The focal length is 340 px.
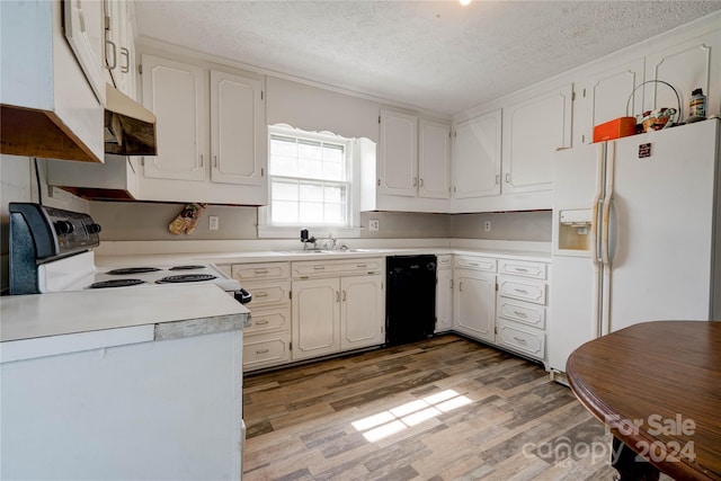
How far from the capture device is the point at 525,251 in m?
3.28

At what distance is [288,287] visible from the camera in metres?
2.58

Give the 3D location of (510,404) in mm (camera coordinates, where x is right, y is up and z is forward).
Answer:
(933, -1021, 2092)

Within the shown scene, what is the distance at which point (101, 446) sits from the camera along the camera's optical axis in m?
0.67

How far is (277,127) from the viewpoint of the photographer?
3094 millimetres

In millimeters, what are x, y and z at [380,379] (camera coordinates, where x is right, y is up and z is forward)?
(143, -1008, 2451)

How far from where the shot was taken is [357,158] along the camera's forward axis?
351cm

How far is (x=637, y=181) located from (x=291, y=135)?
2.67 meters

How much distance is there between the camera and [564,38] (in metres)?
2.28

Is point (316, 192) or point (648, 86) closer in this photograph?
point (648, 86)

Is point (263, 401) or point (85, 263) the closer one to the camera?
point (85, 263)

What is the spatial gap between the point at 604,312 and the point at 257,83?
2.98m

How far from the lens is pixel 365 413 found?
1988 millimetres

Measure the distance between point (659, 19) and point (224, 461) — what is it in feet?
10.2

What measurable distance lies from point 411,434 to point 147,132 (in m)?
1.94

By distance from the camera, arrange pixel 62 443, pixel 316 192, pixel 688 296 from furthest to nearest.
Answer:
pixel 316 192 → pixel 688 296 → pixel 62 443

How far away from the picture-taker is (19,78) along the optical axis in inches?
19.6

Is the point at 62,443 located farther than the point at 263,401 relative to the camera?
No

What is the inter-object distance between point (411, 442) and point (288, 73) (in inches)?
109

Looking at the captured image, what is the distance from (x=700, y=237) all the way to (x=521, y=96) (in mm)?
1861

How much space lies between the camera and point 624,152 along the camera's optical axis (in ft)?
6.75

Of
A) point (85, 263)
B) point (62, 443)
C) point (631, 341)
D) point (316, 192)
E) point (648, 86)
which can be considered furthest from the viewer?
point (316, 192)

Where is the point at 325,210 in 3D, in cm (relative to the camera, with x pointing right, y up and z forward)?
(-36, 31, 342)
